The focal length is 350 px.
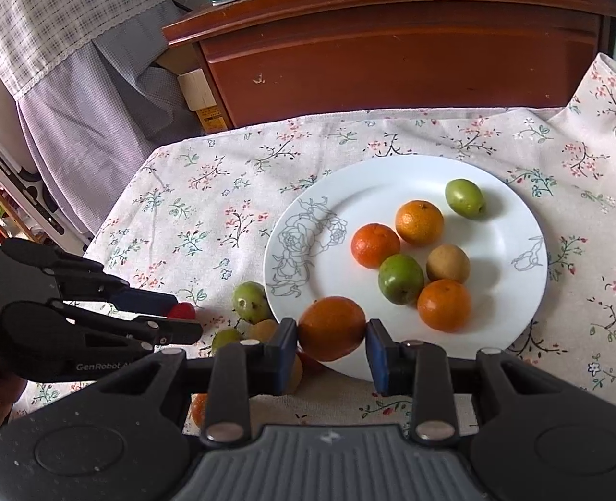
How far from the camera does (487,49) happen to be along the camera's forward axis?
0.276m

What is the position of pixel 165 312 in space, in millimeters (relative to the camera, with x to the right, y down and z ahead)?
(-111, 48, 259)

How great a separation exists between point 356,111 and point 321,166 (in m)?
0.088

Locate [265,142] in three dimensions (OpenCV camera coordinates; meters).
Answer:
(-0.050, -0.126, 0.405)

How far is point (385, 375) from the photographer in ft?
0.308

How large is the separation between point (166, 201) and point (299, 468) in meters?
0.392

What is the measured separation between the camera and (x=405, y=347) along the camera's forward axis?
9.7 cm

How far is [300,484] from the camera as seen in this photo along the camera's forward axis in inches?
1.80

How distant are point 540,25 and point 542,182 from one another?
0.517ft

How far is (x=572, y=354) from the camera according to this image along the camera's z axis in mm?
171

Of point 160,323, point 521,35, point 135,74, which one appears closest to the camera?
point 160,323

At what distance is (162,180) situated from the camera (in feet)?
1.392

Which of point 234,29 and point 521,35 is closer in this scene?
point 521,35

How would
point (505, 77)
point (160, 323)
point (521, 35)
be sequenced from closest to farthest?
point (160, 323), point (521, 35), point (505, 77)

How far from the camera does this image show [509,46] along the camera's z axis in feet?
0.869

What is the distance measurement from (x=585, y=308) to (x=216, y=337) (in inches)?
10.01

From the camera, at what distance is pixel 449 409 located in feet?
0.205

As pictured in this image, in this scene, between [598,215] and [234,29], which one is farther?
[234,29]

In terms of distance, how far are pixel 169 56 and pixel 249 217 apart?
0.435 meters

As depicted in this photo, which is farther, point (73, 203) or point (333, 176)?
point (73, 203)

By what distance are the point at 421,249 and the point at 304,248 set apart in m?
0.088

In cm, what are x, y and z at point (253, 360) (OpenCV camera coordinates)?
(-1.6, 3.1, 9.7)

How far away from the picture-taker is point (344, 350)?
0.139 meters
